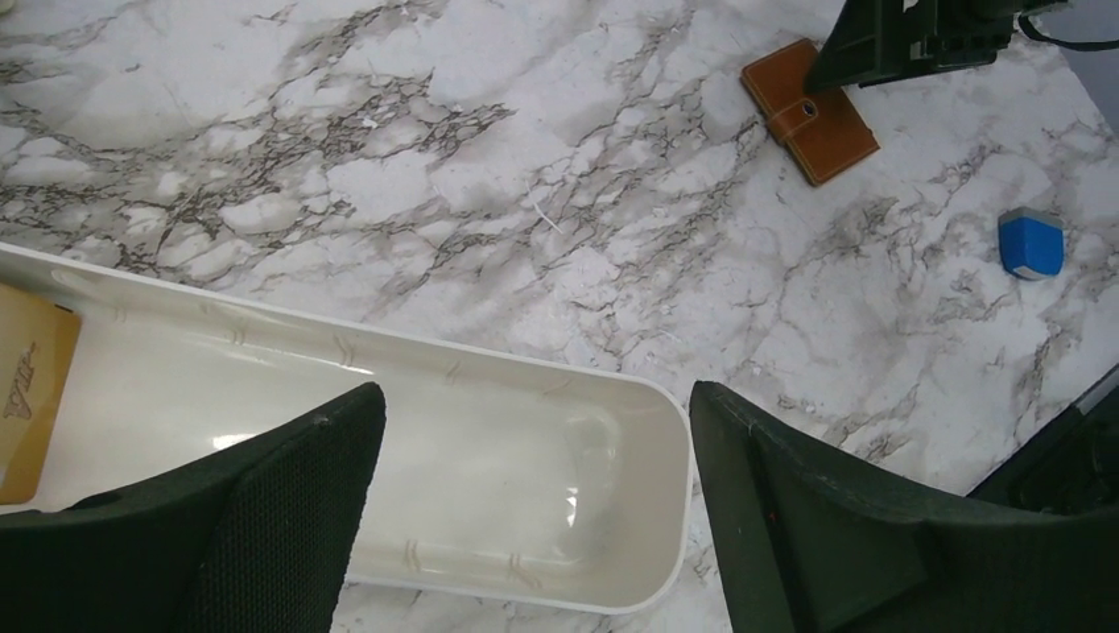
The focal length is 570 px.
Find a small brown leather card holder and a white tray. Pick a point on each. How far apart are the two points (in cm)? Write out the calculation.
Small brown leather card holder: pixel (817, 125), depth ≈ 42.4 cm
White tray: pixel (529, 491), depth ≈ 31.9 cm
Gap across the image ≈ 31.9 cm
Depth gap = 42.4 − 31.9 = 10.5 cm
Distance = √(gap across the image² + depth gap²) = √(31.9² + 10.5²) = 33.6 cm
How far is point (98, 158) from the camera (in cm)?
29.9
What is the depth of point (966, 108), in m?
0.497
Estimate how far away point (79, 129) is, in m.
0.300
